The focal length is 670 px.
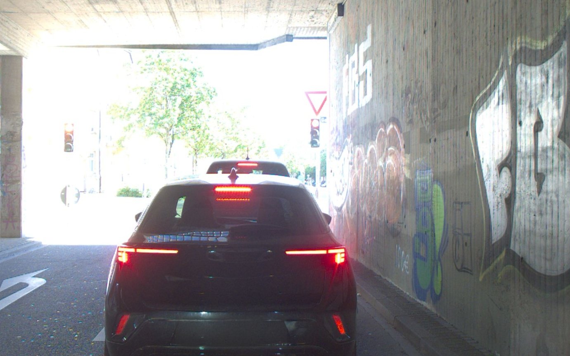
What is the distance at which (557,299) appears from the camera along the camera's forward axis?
4680mm

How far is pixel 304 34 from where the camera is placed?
1661 centimetres

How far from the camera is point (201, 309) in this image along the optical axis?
13.8ft

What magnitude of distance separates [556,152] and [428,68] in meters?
3.18

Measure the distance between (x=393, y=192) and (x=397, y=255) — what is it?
2.79 ft

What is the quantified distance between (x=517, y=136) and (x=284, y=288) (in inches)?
93.5

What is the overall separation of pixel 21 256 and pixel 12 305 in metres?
5.03

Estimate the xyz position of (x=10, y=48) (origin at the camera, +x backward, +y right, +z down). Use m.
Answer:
(-14.22, -5.93, -2.67)

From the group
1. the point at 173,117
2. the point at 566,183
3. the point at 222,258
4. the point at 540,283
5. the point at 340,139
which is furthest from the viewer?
the point at 173,117

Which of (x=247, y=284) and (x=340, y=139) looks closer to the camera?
(x=247, y=284)

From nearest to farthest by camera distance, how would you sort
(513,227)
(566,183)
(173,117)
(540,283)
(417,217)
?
(566,183) < (540,283) < (513,227) < (417,217) < (173,117)

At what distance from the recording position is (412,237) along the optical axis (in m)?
8.51

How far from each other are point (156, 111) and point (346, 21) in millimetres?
42749

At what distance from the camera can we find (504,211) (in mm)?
5662

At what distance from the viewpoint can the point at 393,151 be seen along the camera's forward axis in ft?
31.2

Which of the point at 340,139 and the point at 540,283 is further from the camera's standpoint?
the point at 340,139

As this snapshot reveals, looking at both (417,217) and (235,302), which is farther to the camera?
(417,217)

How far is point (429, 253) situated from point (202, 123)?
173ft

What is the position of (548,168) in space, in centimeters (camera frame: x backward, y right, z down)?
(-481, 188, -6)

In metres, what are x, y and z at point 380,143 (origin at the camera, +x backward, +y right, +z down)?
(-10.30, 1.47, -0.50)

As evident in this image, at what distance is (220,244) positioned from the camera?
13.7ft

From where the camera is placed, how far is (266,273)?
434cm

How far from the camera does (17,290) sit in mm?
8791
